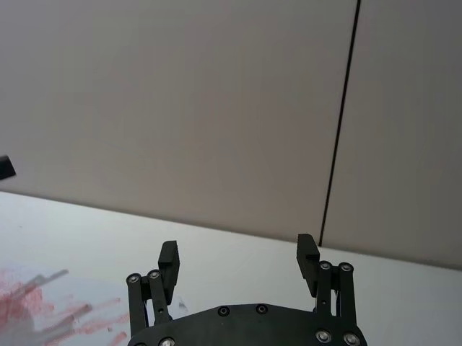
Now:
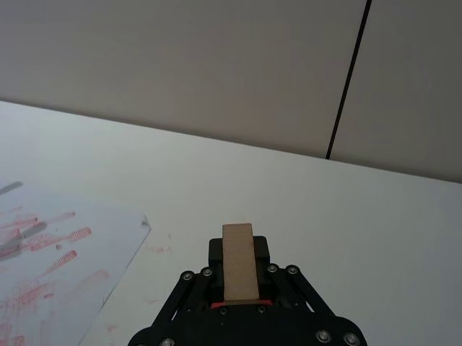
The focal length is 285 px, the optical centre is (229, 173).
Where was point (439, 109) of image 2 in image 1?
[396, 207]
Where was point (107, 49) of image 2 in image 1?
[145, 164]
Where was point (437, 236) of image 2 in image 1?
[414, 306]
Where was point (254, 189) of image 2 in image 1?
[265, 273]
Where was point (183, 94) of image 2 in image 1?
[203, 197]
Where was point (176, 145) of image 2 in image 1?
[197, 239]
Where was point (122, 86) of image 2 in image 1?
[152, 191]
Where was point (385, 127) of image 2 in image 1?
[361, 220]
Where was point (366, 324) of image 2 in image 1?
out of view
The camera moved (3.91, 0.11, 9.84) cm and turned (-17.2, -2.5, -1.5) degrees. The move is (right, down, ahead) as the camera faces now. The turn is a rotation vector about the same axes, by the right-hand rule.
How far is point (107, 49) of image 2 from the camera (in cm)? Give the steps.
Same point in image 1: (145, 164)
Lens distortion: small
Corrected for the turn = (145, 164) rotated by (17.2, 2.5, 1.5) degrees = (155, 73)
Parallax in x = 155 − 107 = 48 px
Pixels from centre = 155 − 229 = -74 px
Depth = (focal length × move right − pixels from centre × move ahead) ÷ parallax = (285 × 3.91 − (-74) × 9.84) ÷ 48 = (1114.35 − (-728.16)) ÷ 48 = 1842.51 ÷ 48 = 38.4 cm
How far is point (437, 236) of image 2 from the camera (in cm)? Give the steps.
Same point in image 1: (414, 306)
Lens distortion: small
Corrected for the turn = (414, 306) rotated by (17.2, 2.5, 1.5) degrees = (412, 219)
Parallax in x = 412 − 437 = -25 px
Pixels from centre = 412 − 229 = 183 px
Depth = (focal length × move right − pixels from centre × move ahead) ÷ parallax = (285 × 3.91 − 183 × 9.84) ÷ (-25) = (1114.35 − 1800.72) ÷ (-25) = -686.37 ÷ (-25) = 27.5 cm
